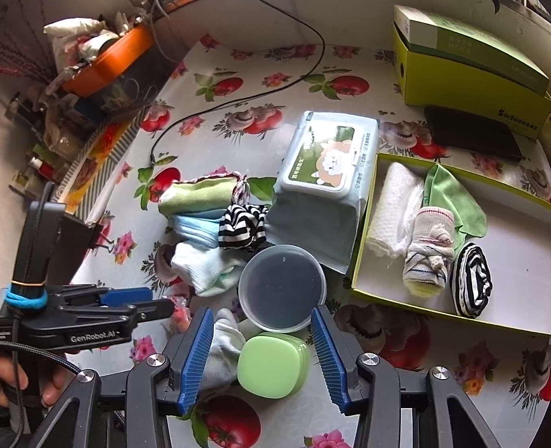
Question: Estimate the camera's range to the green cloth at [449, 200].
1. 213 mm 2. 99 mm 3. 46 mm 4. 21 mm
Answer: 1.

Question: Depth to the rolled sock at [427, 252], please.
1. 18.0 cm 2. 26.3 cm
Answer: 1.

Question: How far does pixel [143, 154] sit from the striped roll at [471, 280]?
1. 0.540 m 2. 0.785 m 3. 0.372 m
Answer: 1.

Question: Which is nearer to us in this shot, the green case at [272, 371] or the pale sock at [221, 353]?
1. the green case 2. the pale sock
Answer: 1.

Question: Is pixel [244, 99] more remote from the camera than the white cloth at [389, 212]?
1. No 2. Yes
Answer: 2.

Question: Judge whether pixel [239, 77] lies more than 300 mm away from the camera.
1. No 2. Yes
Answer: 2.

